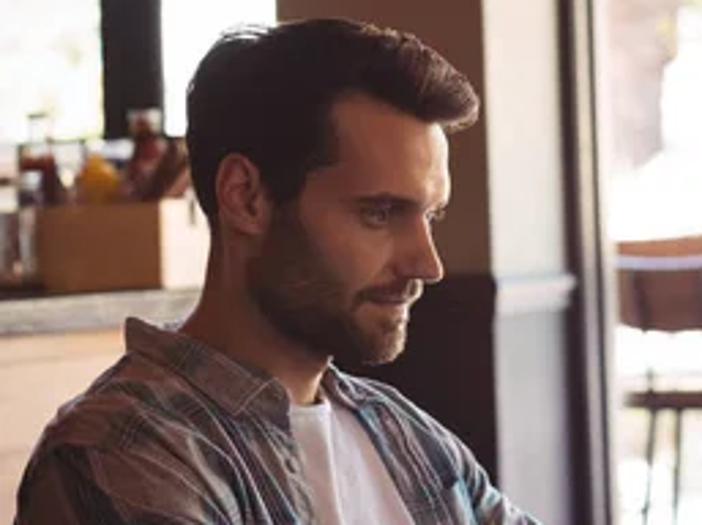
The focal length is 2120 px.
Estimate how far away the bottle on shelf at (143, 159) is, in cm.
385.4
